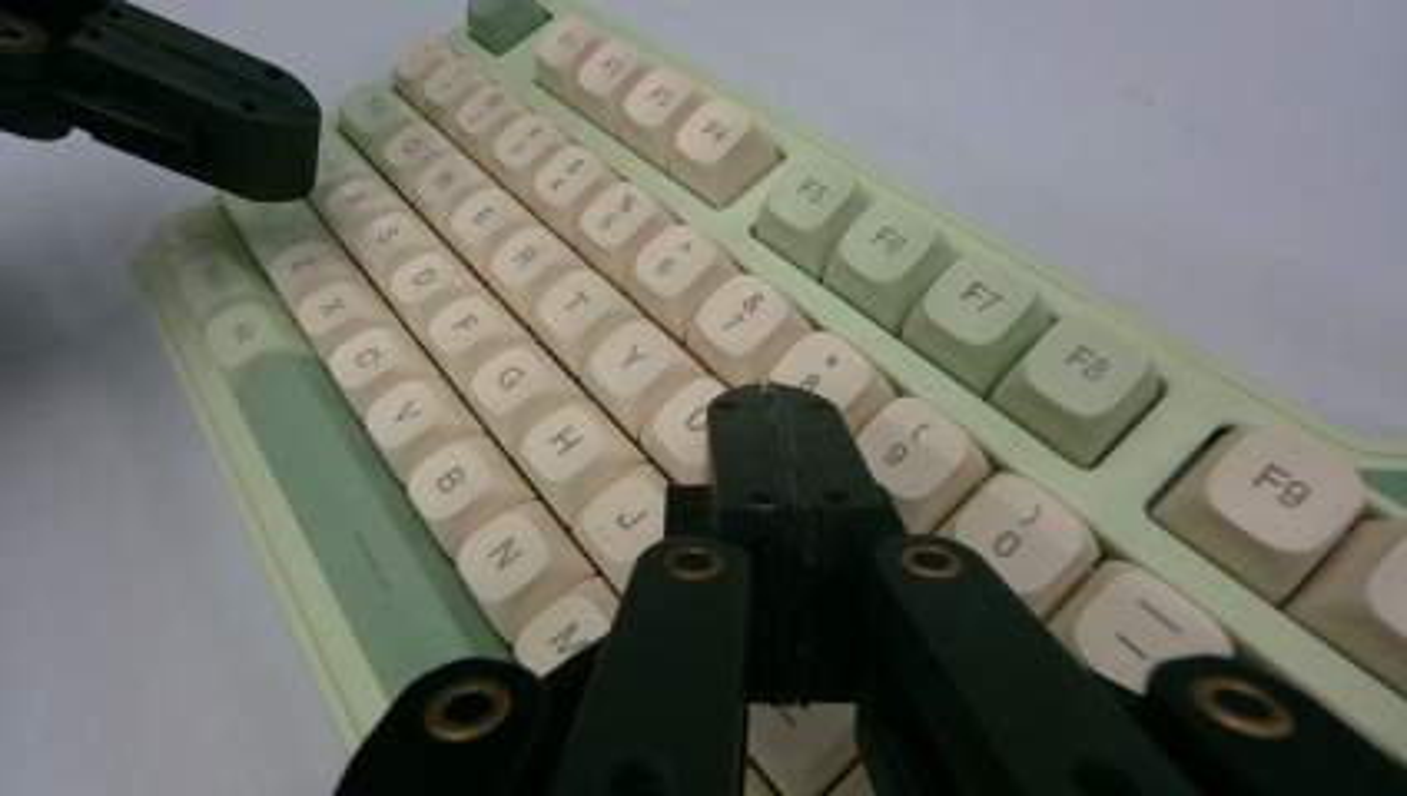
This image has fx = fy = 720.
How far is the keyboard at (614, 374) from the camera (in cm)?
14.3
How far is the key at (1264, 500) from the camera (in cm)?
9.2
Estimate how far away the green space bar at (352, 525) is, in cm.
12.4
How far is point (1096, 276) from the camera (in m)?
0.159
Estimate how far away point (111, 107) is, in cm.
13.5
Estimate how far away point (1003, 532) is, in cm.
9.9
